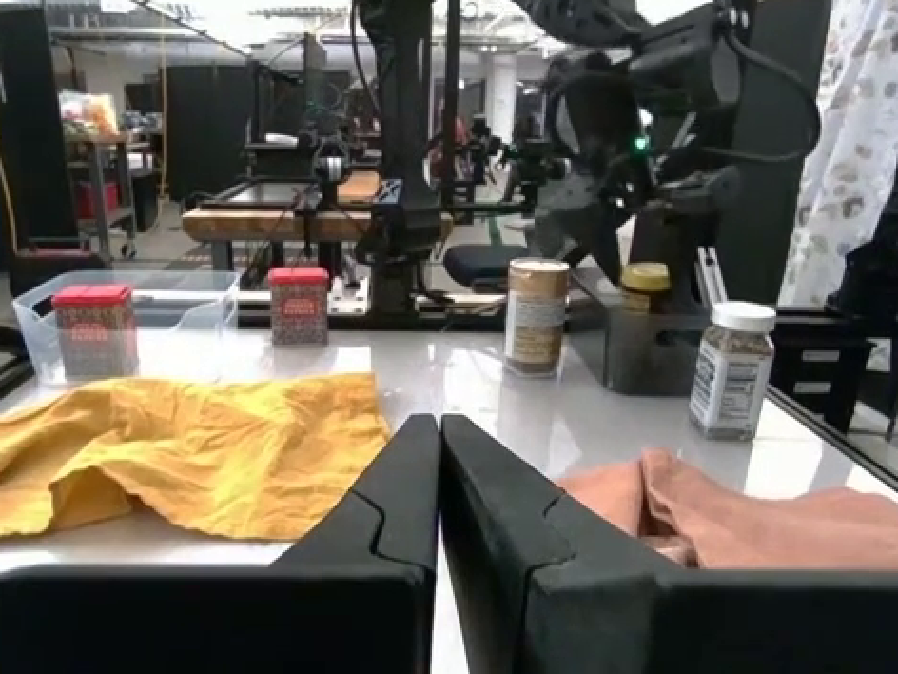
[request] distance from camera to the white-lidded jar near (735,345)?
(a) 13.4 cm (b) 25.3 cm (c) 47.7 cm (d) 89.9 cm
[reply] (c) 47.7 cm
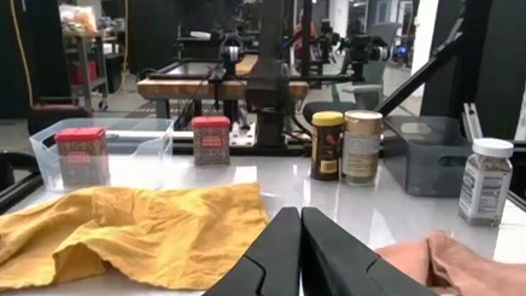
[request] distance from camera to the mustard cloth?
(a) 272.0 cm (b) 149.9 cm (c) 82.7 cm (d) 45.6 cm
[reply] (d) 45.6 cm
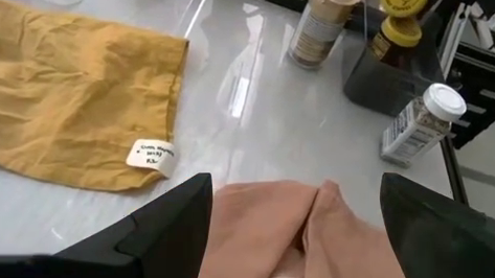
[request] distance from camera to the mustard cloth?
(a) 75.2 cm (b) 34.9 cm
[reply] (b) 34.9 cm
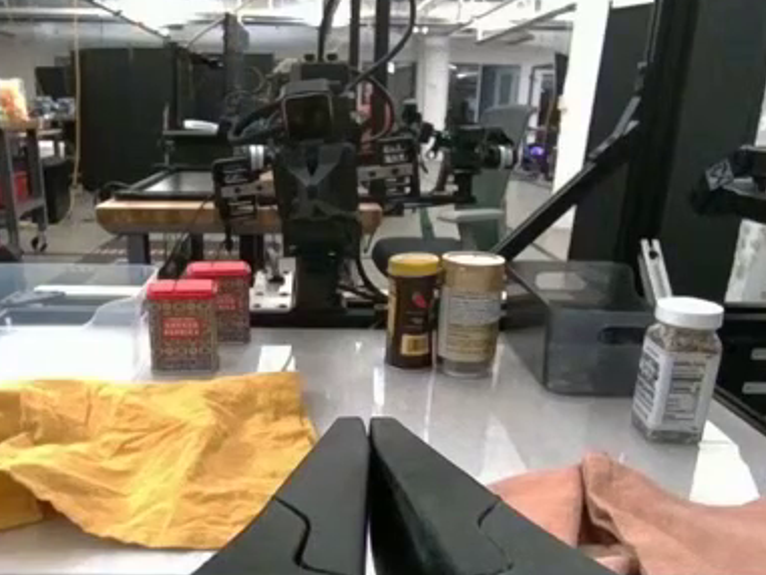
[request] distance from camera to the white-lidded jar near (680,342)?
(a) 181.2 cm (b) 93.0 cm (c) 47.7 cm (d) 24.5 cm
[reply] (c) 47.7 cm
